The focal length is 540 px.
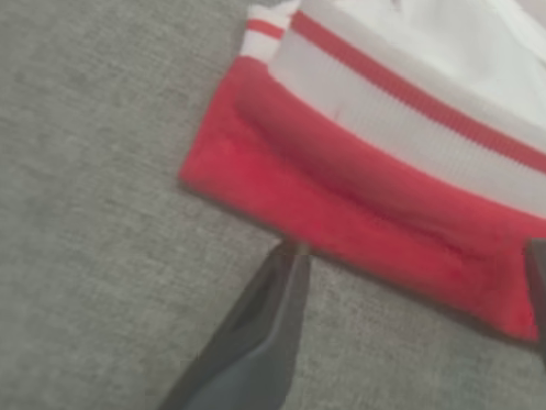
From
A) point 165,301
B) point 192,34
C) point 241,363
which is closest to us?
point 241,363

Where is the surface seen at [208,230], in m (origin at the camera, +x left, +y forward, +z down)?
(0.011, 0.107, 0.005)

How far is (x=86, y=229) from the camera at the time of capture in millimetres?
104

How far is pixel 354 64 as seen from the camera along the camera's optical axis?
100mm

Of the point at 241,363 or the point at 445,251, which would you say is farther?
the point at 445,251

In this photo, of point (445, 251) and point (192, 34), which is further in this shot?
point (192, 34)

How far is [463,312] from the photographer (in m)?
0.110

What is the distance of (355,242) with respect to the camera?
10.8 centimetres

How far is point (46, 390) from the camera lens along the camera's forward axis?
92 mm

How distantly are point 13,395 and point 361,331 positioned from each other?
0.055 metres

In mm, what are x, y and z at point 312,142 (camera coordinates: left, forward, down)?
(-7, 102, -11)

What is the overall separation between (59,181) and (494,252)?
8.1 centimetres

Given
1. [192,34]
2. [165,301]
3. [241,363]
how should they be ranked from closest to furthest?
1. [241,363]
2. [165,301]
3. [192,34]

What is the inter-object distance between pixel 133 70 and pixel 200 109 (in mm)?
15

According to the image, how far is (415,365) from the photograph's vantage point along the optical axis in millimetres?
103

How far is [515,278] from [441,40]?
0.187 feet

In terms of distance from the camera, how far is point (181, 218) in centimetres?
10.8

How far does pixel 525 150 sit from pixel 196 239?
2.56 inches

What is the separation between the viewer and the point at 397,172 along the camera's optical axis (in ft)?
0.327

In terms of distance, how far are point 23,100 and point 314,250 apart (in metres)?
0.060

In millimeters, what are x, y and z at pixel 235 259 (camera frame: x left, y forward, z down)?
(6, 106, 10)

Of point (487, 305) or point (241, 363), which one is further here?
point (487, 305)

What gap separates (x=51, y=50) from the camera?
0.389ft
